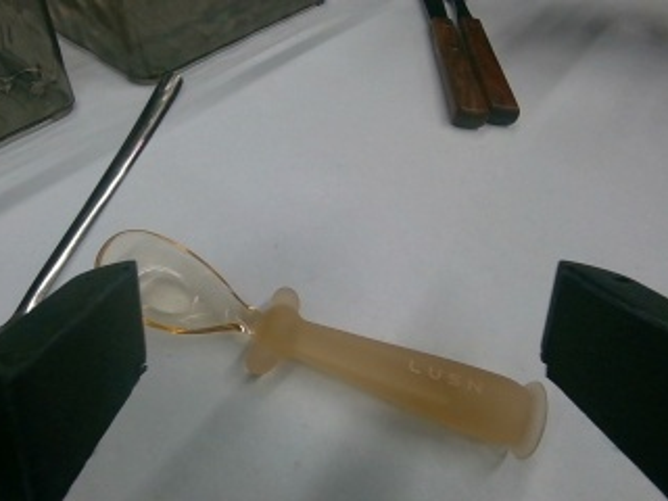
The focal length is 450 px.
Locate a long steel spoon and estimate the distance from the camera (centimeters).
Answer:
(105, 193), 16.2 centimeters

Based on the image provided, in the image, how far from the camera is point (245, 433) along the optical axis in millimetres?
121

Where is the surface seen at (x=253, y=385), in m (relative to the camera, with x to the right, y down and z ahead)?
(-0.023, 0.039, 0.130)

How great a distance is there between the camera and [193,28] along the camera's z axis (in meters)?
0.206

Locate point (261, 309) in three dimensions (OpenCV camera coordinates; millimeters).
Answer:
(-23, 19, 144)

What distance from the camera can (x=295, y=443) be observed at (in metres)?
0.122

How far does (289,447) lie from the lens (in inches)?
4.76

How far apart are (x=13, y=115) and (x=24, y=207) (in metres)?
0.042

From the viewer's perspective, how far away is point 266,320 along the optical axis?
131 millimetres

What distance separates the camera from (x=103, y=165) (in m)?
0.170

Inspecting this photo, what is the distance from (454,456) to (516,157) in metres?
0.145

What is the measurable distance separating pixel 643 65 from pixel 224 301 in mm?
310

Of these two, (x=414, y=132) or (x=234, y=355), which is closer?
(x=234, y=355)

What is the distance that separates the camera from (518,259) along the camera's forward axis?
0.585ft

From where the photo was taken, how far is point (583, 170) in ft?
0.726

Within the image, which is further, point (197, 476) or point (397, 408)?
point (397, 408)

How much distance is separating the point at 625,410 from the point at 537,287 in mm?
100

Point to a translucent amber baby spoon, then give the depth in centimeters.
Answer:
[328, 349], 12.7 centimeters

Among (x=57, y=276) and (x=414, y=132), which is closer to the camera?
(x=57, y=276)
